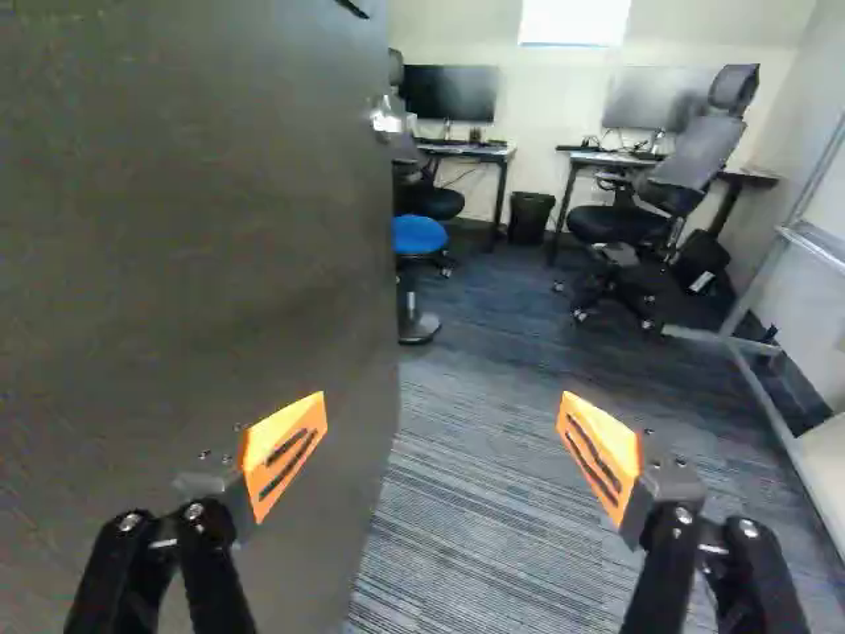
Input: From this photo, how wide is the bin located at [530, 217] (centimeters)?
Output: 31.5 cm
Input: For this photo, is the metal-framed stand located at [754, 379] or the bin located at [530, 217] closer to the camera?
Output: The metal-framed stand
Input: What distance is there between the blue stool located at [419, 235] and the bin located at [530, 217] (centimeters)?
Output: 172.8 cm
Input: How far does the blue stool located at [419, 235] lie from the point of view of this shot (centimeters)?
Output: 132.2 cm
